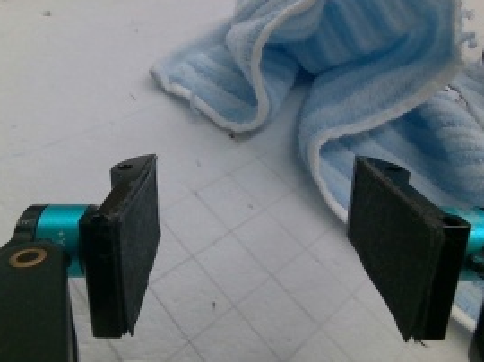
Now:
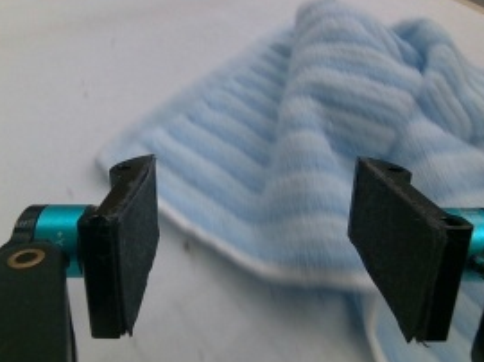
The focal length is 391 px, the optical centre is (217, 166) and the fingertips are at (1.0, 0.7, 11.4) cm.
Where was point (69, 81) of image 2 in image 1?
[120, 20]
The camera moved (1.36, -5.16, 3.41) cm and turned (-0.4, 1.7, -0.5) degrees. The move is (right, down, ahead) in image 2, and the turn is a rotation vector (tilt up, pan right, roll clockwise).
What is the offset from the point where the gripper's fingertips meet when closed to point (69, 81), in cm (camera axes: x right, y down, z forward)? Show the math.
Same point in image 1: (120, 20)
Lens distortion: small
Without the rotation = (120, 20) rotated by (0.4, -1.7, 0.5) degrees = (109, 15)
Shift in y = 15 - 81 = -66 px
Pixels from centre = 15 - 166 = -151 px
Depth = (focal length * move down - pixels from centre * move ahead) / shift = (391 * (-5.16) - (-151) * 3.41) / (-66) = (-2017.56 - (-514.91)) / (-66) = -1502.65 / (-66) = 22.8 cm
Right of the camera = (x - centre x) * depth / focal length = (69 - 217) * 22.8 / 391 = -8.6 cm
Down from the camera = (y - centre y) * depth / focal length = (81 - 166) * 22.8 / 391 = -5.0 cm
Offset = (right, down, depth) - fingertips = (-8.6, -5.0, 22.8) - (1.0, 0.7, 11.4) = (-9.6, -5.7, 11.4) cm
Is that point where the fingertips would close? no
